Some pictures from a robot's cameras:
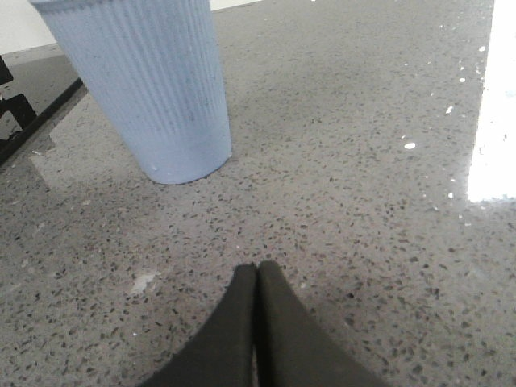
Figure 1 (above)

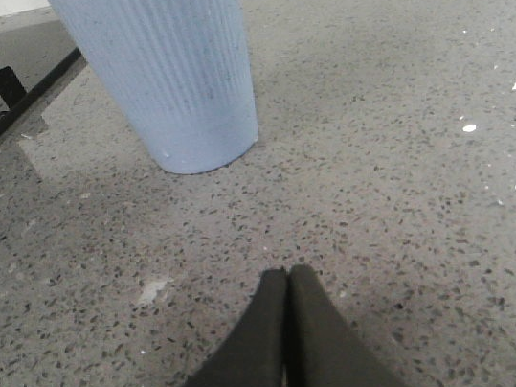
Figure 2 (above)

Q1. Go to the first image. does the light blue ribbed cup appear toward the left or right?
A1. left

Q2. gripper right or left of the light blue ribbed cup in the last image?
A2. right

